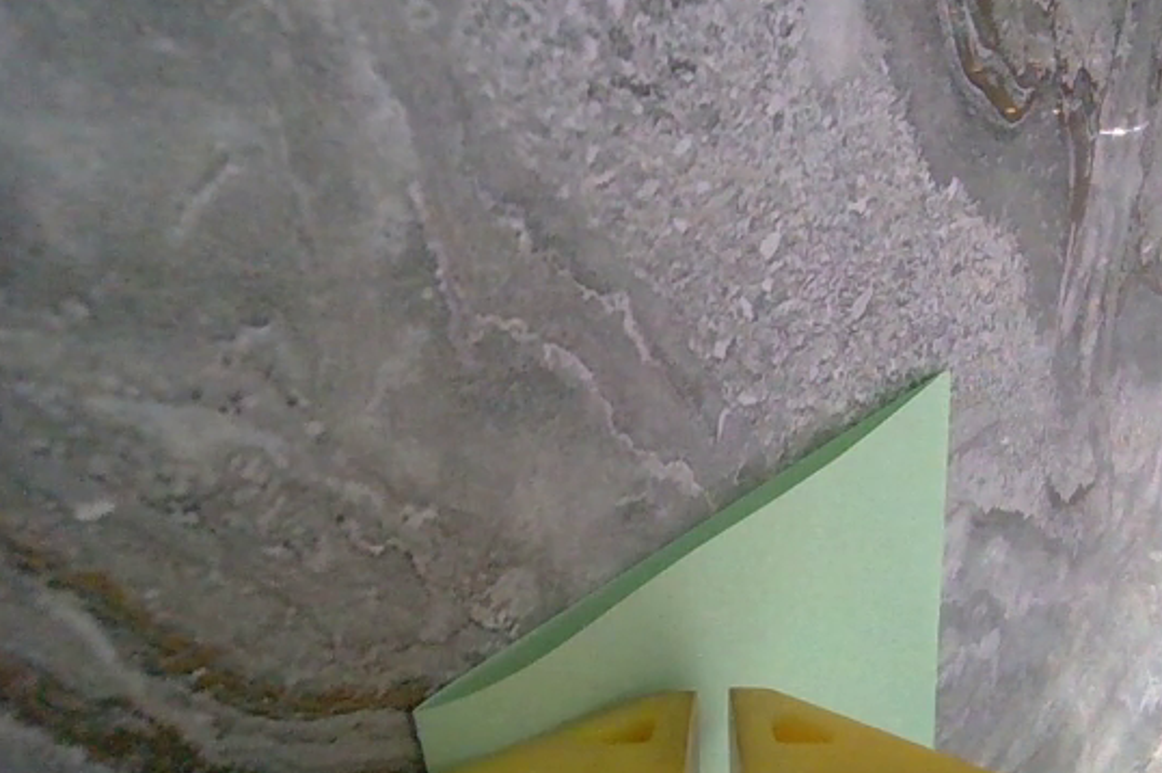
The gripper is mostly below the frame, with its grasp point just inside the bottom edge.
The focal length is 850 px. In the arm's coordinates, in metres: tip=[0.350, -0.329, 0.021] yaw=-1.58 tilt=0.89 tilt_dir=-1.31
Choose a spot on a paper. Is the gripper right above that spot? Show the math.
Paper: at (793, 568)
Where the gripper would land: (663, 714)
Gap right in the image ≈ 0.025 m
Gap up in the image ≈ 0.010 m
Image right, in the arm's axes = (cos(yaw), sin(yaw)) = (cos(-1.58), sin(-1.58)) = (-0.009, -1.000)
Image up, in the arm's axes = (-sin(yaw), cos(yaw)) = (1.000, -0.009)
Move = gap right × image right + gap up × image up = 0.025 × (-0.009, -1.000) + 0.010 × (1.000, -0.009) = (0.010, -0.025) m
Goal = tip + move = (0.350, -0.329) + (0.010, -0.025) = (0.360, -0.354) m
Length of the move = √(0.010² + (-0.025)²) = 0.027 m
Lined up (within 0.02 m)? 0.027 ≥ 0.02, so no
